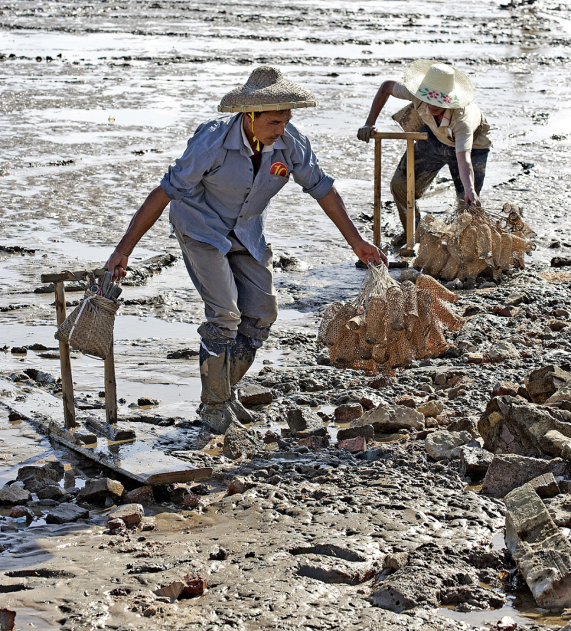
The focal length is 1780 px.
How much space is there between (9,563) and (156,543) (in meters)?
0.62

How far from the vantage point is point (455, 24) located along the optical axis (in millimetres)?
60437

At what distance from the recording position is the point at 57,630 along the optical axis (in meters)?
5.79

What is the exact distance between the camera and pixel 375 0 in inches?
3078

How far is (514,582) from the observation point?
6508 millimetres

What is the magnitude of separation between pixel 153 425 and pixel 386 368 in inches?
80.4

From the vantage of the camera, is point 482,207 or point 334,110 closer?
point 482,207

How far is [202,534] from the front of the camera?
721 centimetres

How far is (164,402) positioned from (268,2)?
196 feet

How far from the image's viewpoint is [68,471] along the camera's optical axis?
8422 millimetres

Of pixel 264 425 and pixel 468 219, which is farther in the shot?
pixel 468 219

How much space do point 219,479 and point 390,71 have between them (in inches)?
1236

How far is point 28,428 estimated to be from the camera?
9344mm

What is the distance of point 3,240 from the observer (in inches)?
630

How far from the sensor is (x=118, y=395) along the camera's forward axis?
10414 mm

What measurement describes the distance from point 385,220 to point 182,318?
5771 mm

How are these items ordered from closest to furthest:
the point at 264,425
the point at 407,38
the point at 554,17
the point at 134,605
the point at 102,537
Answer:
the point at 134,605
the point at 102,537
the point at 264,425
the point at 407,38
the point at 554,17

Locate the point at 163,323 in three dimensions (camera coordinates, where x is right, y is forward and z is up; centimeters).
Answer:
(-87, 1271, -6)

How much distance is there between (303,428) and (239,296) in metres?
0.79

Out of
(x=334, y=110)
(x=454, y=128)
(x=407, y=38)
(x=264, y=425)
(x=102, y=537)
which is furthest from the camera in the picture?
(x=407, y=38)

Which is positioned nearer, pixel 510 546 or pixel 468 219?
pixel 510 546

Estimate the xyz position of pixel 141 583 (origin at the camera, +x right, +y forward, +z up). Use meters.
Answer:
(-0.51, 6.32, -0.96)

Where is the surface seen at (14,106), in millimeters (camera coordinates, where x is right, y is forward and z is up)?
(-4340, 28484, 3343)
